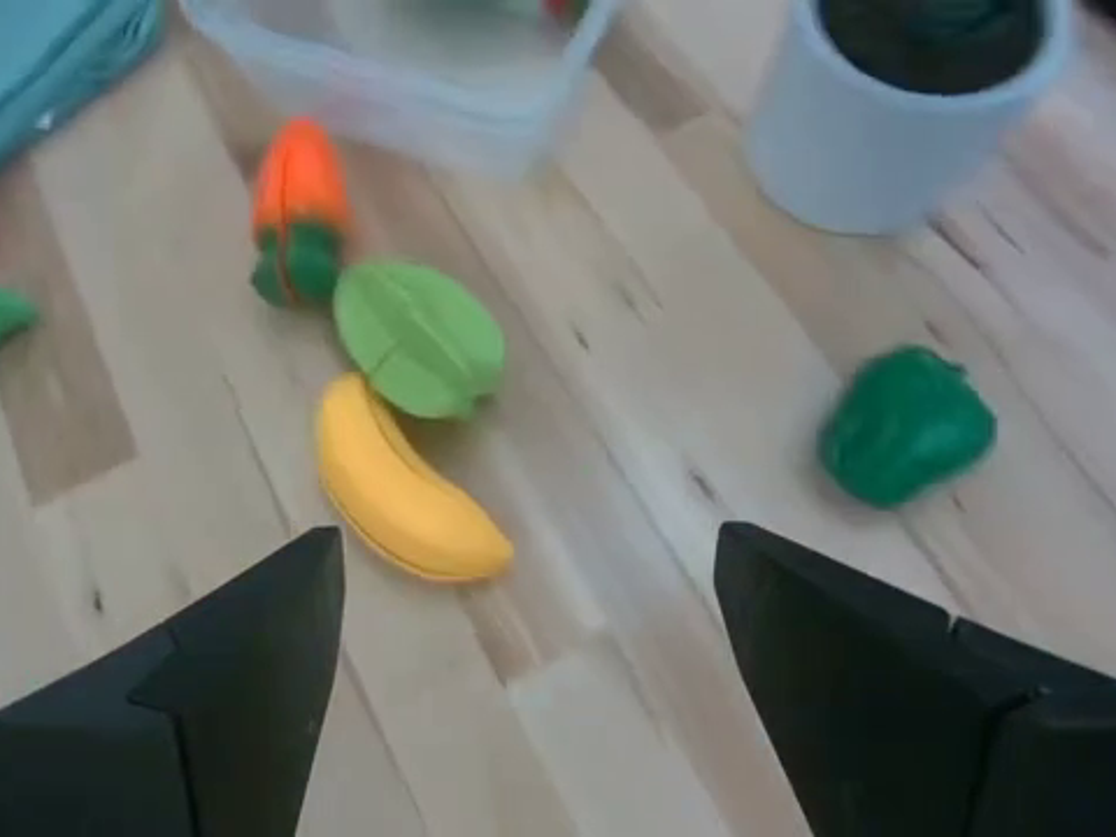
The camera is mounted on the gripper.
The banana has a width of 34mm.
The estimated length of the banana is 81mm.
The distance between the camera and the green fruit at <419, 333> comes out to 278mm.
The camera is separated from the banana by 259mm.
